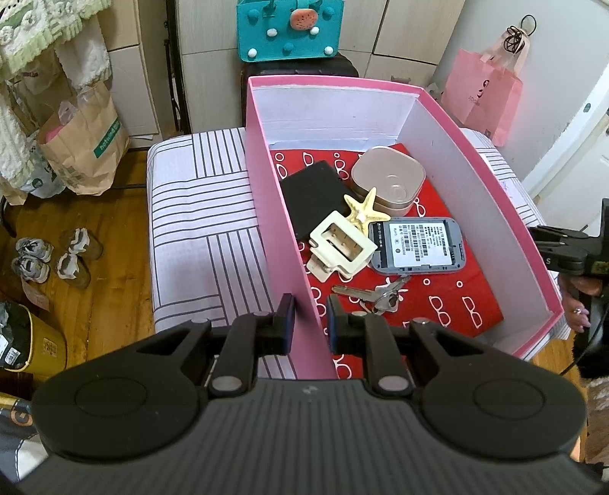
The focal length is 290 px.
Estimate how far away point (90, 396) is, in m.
0.043
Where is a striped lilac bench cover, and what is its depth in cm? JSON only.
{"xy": [198, 228], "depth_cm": 26.8}
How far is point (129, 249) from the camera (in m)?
0.919
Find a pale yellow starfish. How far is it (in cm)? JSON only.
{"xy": [363, 209], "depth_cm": 27.1}
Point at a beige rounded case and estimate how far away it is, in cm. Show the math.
Location: (388, 179)
Opposite edges: (356, 161), (417, 196)
Size in pixels = sqrt((417 - 356)^2 + (196 - 161)^2) = 70 px
True size: about 7.5 cm
Depth = focal length * true size / size in pixels = 290 * 7.5 / 70 = 31.1 cm
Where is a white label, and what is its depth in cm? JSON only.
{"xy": [416, 245], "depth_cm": 26.6}
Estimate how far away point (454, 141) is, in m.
0.266
